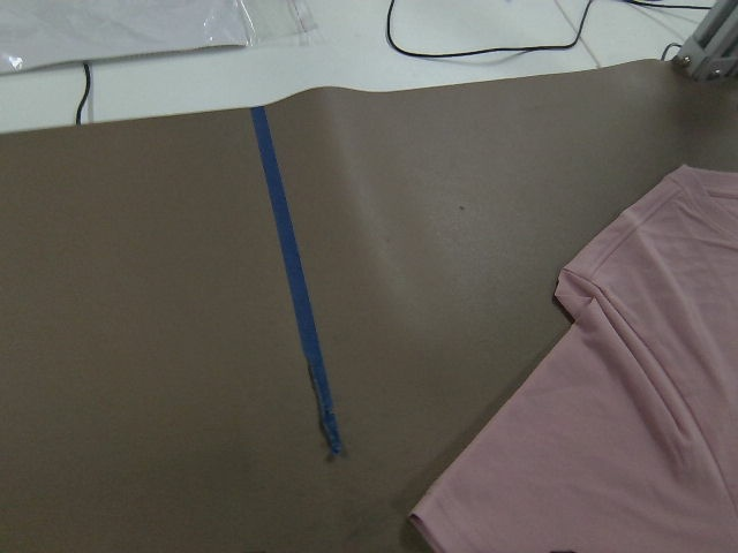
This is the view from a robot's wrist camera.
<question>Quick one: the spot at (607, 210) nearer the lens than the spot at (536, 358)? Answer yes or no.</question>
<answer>No.</answer>
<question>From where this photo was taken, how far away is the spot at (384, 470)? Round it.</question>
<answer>11 inches.</answer>
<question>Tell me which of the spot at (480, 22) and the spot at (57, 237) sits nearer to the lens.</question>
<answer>The spot at (57, 237).</answer>
